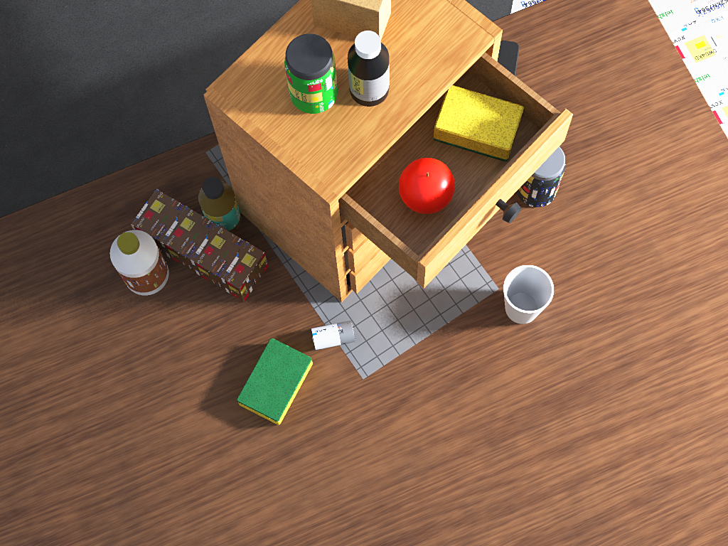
Input: the jar at (311,73) further than 0.62m from cam
Output: Yes
Input: The battery at (333,335) — depth (metres)?
Output: 1.86
Input: How far is the battery at (333,335) from the box at (202,245) (metres)?
Output: 0.24
Input: Would you say the bottle at (220,204) sits under 0.78m away from the camera?
Output: No
